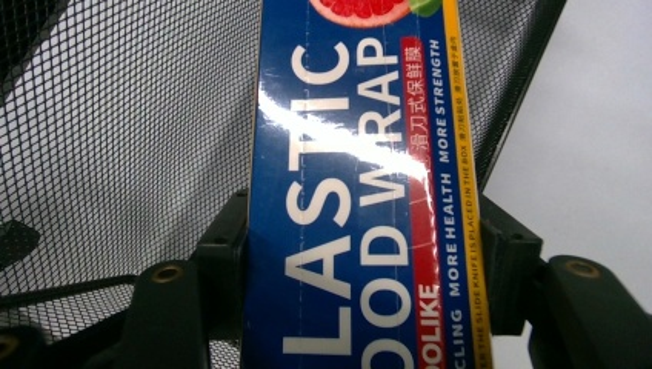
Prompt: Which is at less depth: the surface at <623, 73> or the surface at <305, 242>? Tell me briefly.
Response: The surface at <305, 242>, by the look of it.

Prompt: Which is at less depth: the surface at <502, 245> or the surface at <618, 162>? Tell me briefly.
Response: The surface at <502, 245>, by the look of it.

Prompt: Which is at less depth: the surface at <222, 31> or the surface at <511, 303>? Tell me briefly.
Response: The surface at <511, 303>, by the look of it.

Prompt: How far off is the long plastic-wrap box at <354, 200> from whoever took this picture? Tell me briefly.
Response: 8cm.

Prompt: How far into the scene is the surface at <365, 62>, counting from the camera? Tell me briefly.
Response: 9cm, roughly.

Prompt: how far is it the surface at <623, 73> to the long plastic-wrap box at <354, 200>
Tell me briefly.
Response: Close to 24cm.

